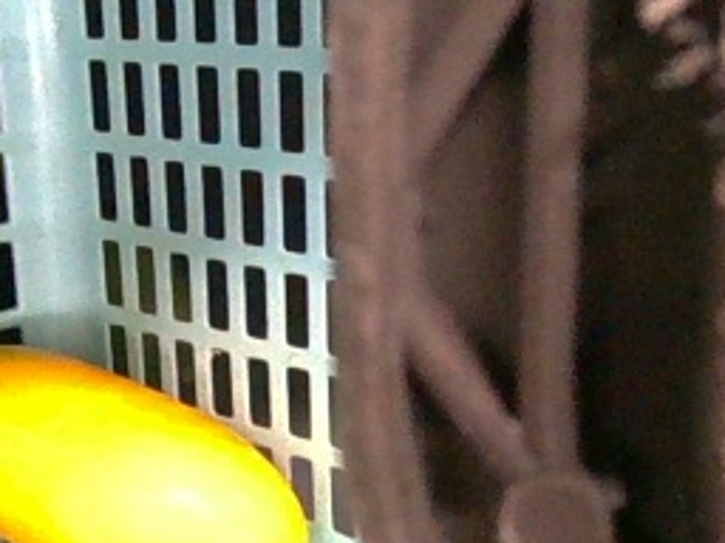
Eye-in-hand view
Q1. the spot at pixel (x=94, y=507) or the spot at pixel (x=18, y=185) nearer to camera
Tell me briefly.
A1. the spot at pixel (x=94, y=507)

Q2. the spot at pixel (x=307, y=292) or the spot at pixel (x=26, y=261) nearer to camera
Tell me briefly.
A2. the spot at pixel (x=307, y=292)

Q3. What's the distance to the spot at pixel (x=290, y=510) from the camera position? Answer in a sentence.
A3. It's about 11.7 in away.

